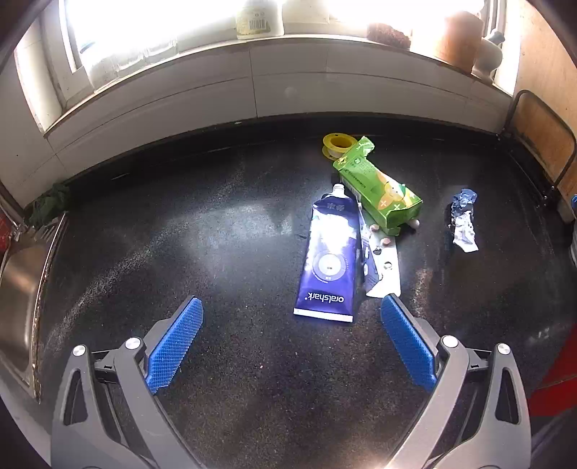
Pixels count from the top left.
Between the green wrapper box at pixel (379, 189) and the yellow tape spool at pixel (337, 143), the one that lies farther from the camera is the yellow tape spool.
The black countertop at pixel (216, 235) sits twenty-five centimetres from the camera.
The flattened blue toothpaste tube at pixel (330, 260) appears at a camera distance of twenty-one centimetres.
In camera coordinates, the silver pill blister at pixel (386, 263) has a depth of twenty-two centimetres.
